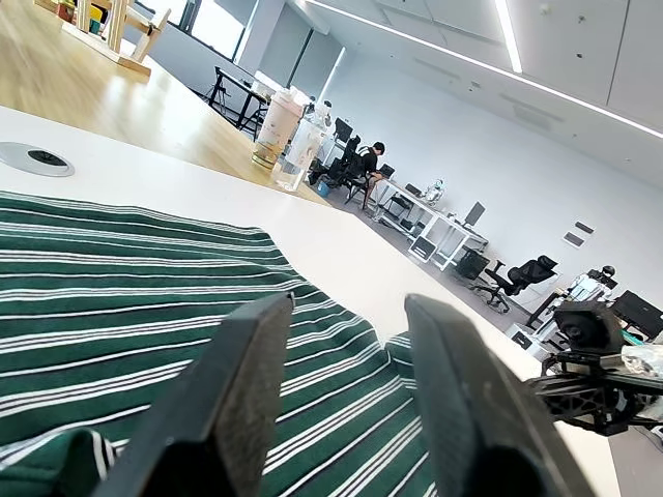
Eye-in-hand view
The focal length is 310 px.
point [103, 312] camera range (millimeters): 188
point [212, 276] camera range (millimeters): 279
range offset point [11, 111] behind point [543, 426] (millimeters): 276
camera range gap point [252, 260] over point [307, 334] (millimeters): 64
point [635, 361] distance from lens (millimeters): 263
